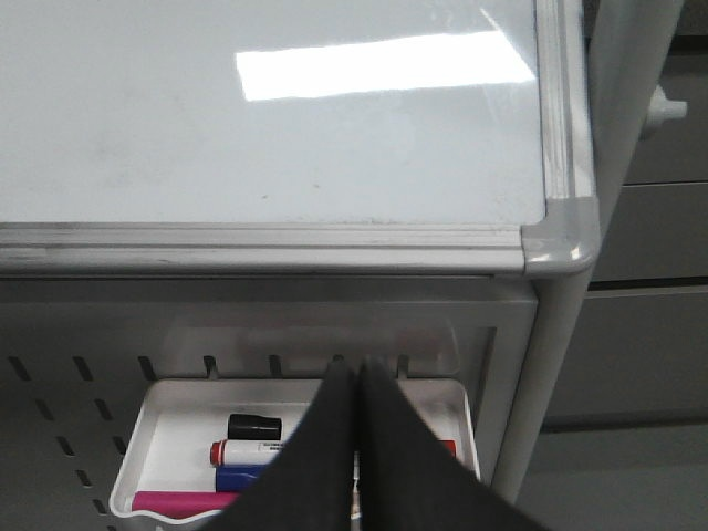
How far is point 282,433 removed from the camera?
0.338 meters

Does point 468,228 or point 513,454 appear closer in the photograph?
point 468,228

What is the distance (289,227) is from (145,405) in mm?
180

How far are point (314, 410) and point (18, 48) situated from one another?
0.773 ft

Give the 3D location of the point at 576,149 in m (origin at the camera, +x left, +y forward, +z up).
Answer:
(-0.090, 0.225, 0.043)

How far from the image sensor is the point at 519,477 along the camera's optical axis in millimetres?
380

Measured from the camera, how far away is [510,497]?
407 millimetres

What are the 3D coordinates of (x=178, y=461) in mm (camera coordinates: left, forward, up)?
(108, 326, -124)

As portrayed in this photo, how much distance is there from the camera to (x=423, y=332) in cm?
30.4

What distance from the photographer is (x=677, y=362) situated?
38.04 inches

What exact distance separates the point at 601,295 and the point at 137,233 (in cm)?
80.5

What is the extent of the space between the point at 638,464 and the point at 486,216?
1083 millimetres

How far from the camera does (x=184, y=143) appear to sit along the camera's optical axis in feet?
0.762

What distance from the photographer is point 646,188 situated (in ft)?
2.432

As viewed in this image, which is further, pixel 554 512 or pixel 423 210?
pixel 554 512

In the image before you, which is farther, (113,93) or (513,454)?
(513,454)

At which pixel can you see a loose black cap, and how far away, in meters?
(253,425), 0.338 meters

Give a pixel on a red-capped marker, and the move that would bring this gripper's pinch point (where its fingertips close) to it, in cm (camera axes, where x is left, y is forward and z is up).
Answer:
[250,451], offset (6.5, 20.8, -8.6)

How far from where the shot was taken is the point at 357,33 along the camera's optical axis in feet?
0.794
